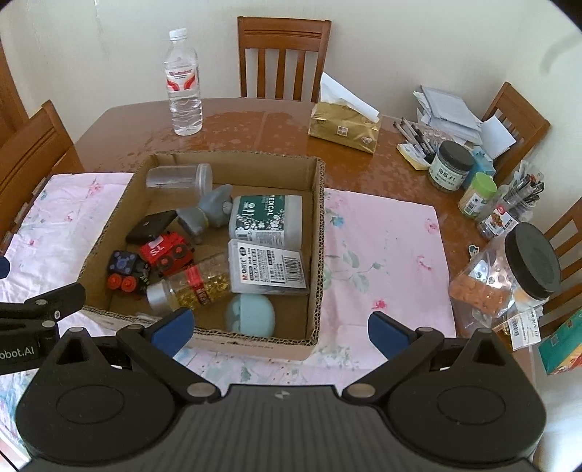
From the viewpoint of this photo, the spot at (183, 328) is 4.6 inches away.
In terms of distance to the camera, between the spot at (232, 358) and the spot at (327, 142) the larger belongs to the spot at (327, 142).
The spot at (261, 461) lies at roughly 1.4 inches from the camera.
